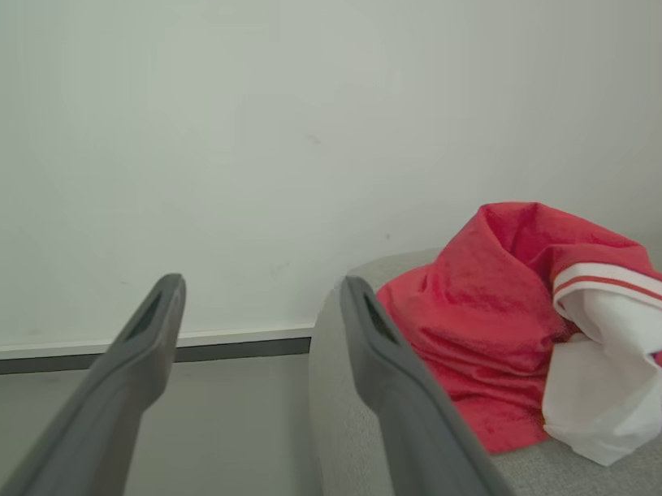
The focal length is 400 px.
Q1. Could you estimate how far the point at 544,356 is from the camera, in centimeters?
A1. I'd say 26.9 cm.

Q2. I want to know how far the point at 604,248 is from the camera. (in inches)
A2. I'd estimate 9.7 in.

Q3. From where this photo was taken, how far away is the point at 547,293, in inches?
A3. That's 10.7 in.

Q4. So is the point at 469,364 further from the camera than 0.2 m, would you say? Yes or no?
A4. yes

